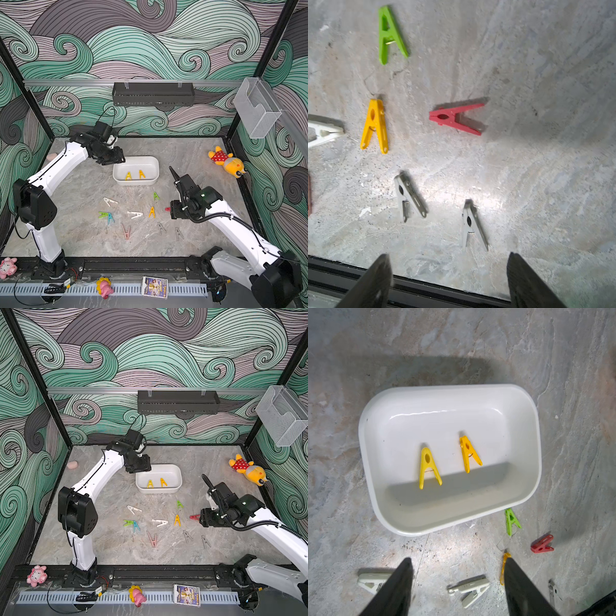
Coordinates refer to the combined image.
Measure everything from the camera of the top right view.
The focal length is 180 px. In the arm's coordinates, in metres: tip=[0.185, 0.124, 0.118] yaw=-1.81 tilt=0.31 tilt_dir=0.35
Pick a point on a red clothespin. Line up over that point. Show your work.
Red clothespin: pixel (451, 118)
Where the gripper would land: (464, 185)
Offset right in the image ~ -0.014 m
Offset up in the image ~ 0.070 m
Image right, in the arm's axes = (cos(yaw), sin(yaw)) = (cos(-1.81), sin(-1.81)) = (-0.237, -0.972)
Image up, in the arm's axes = (-sin(yaw), cos(yaw)) = (0.972, -0.237)
Move = offset right * image right + offset up * image up = -0.014 * (-0.237, -0.972) + 0.070 * (0.972, -0.237) = (0.071, -0.003) m
Goal = tip + move = (0.185, 0.124) + (0.071, -0.003) = (0.256, 0.121) m
Length of the move = sqrt(0.071**2 + (-0.003)**2) = 0.071 m
Already lined up (within 0.02 m)? 0.071 >= 0.02, so no
